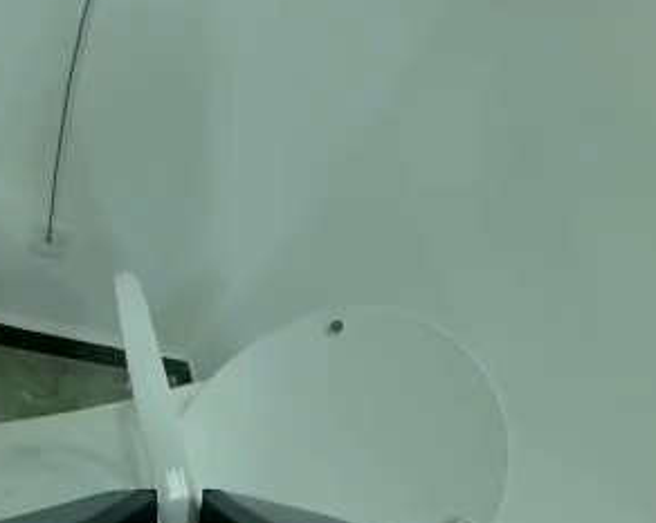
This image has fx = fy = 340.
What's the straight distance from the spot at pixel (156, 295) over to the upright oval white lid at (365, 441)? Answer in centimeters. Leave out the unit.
76.1
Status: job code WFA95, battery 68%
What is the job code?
The job code is WFA95.
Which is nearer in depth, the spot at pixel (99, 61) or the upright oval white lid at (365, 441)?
upright oval white lid at (365, 441)
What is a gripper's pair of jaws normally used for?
Grasping and holding things
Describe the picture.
Dark gripper jaws at the bottom edge are around a thin white upright piece, beside a large rounded white panel with a small grey dot, against pale surfaces.
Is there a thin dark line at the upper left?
Yes, there is
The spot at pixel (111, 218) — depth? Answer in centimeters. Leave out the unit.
69.2
